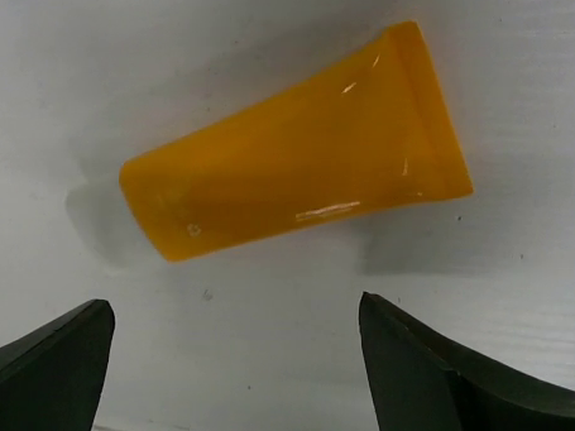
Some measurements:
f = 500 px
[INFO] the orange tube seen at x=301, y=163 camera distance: 13.0 centimetres
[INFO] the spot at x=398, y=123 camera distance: 12.3 centimetres
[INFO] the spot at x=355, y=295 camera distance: 16.7 centimetres
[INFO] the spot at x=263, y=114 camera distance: 12.8 centimetres
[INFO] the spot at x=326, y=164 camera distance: 12.9 centimetres
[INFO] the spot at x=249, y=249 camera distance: 16.8 centimetres
